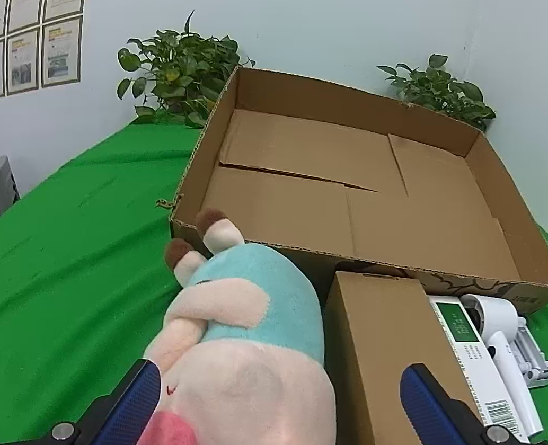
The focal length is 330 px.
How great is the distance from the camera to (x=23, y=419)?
142 millimetres

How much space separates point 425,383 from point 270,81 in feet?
1.520

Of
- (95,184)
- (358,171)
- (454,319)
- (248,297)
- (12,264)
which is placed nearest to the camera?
(248,297)

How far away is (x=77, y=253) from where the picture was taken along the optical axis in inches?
12.19

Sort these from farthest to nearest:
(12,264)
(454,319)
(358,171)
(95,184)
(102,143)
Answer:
(102,143) > (95,184) > (358,171) > (12,264) > (454,319)

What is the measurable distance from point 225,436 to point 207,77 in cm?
97.2

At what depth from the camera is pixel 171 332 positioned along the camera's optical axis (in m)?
0.148

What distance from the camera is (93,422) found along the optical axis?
2.54 inches

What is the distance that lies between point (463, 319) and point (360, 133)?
340 millimetres

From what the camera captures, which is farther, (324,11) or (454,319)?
(324,11)

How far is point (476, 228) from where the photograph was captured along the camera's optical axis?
37.9 centimetres

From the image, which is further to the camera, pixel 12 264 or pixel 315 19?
pixel 315 19

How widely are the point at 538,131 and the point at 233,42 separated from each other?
1.049m

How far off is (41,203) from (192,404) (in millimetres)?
457

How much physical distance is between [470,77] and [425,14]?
12.30 inches

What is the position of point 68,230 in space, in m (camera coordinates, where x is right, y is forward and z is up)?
(-0.256, 0.348, 0.000)

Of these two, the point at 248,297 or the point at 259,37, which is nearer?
the point at 248,297

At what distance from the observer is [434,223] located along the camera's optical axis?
0.365 m

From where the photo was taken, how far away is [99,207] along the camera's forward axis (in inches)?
15.95

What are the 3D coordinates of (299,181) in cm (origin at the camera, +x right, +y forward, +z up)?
(2.9, 37.5, 4.8)

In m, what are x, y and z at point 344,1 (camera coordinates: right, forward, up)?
(0.258, 1.025, 0.864)

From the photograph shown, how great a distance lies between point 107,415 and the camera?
0.225 feet

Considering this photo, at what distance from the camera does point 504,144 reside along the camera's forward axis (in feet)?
2.825
